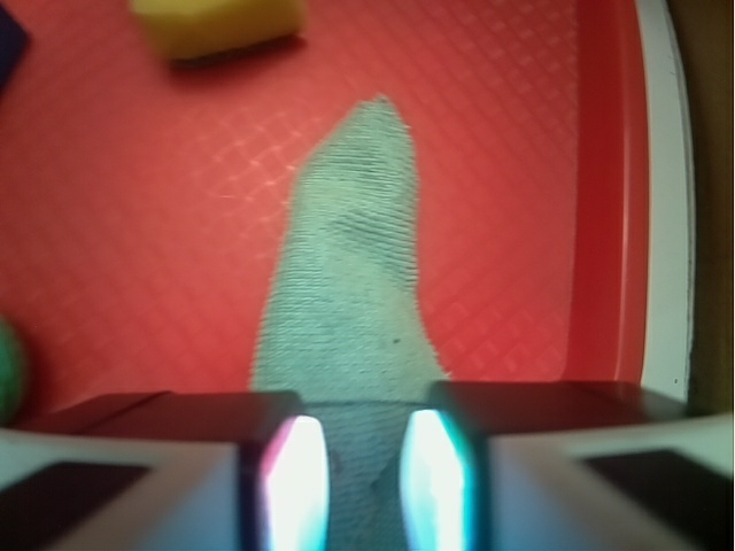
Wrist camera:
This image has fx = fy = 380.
Prompt: What depth would a depth sensor at the camera report for the spot at pixel (451,101)?
Response: 13.6 centimetres.

Prompt: Not the pixel distance, the real one: how far is the spot at pixel (393,80) from the tray @ (138,230)?
Response: 10.2 centimetres.

Prompt: The tray @ (138,230) is how far from the camera?
Response: 12.1 centimetres.

Prompt: The spot at pixel (639,288) is less than 9 centimetres from camera, true? Reply YES or NO.
Response: NO.

Prompt: Tell which is farther away: the spot at pixel (393,80) or the spot at pixel (199,43).
Response: The spot at pixel (393,80).

Prompt: How far apart, point to point, are the spot at pixel (451,101) and the spot at pixel (628,45)?
Response: 6.8 centimetres.

